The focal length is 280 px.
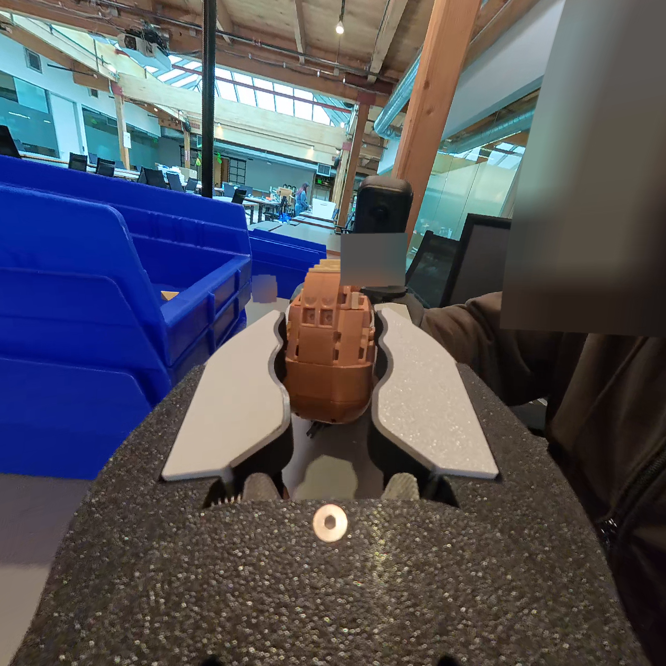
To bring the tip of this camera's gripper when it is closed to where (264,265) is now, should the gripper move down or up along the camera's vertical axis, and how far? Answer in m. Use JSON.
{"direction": "up", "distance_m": 0.174}

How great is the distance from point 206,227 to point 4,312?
203mm

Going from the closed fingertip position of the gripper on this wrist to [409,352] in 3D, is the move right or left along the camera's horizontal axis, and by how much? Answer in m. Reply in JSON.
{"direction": "right", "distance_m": 0.027}

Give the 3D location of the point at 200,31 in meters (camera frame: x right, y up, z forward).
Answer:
(-2.115, 4.816, 4.466)

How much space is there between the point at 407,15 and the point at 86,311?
547.5 cm

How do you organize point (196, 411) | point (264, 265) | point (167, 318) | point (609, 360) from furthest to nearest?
1. point (264, 265)
2. point (609, 360)
3. point (167, 318)
4. point (196, 411)

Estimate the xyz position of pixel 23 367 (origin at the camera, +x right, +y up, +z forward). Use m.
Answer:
(-0.154, -0.017, 0.139)

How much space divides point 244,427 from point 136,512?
0.026 m

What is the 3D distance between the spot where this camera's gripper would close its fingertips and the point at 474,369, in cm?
32.1

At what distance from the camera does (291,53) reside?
439.9cm

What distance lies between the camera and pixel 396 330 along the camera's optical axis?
0.109 m

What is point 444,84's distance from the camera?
1.354 metres

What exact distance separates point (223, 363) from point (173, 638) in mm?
65

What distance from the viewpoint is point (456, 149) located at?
4.318m

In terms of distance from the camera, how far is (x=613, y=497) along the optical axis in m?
0.272

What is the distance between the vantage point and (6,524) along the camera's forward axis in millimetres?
158

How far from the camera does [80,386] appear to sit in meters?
0.146

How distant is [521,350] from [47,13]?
737.8 cm

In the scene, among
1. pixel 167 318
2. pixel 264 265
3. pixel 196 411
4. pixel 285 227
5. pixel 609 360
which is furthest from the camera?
pixel 285 227

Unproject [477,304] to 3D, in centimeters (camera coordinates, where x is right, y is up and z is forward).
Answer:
(20.9, 4.2, 40.6)

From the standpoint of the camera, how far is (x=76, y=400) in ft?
0.494

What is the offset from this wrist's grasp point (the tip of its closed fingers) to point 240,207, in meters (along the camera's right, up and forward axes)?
(-0.098, 0.125, 0.156)

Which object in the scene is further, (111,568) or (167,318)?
(167,318)

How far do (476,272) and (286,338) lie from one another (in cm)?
82.7

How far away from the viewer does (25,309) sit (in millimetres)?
128

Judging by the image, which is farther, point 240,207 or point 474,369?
point 474,369
